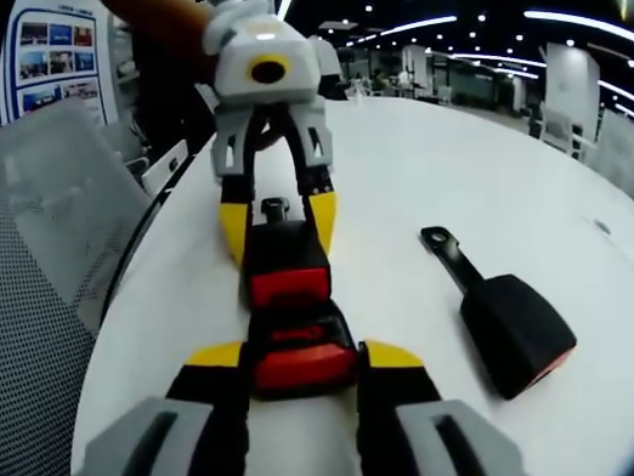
Q: Which sits in front relative to the camera, the spot at pixel <415, 58> or the spot at pixel <119, 97>?
A: The spot at pixel <119, 97>, by the look of it.
Q: If you stretched a string from the spot at pixel <90, 327> straight to the spot at pixel <102, 290>, how long would it be?
A: About 4.0 centimetres, straight-line.
Q: How far does the spot at pixel <119, 97> sit from the spot at pixel <364, 33>?
A: That's roughly 538.3 centimetres.
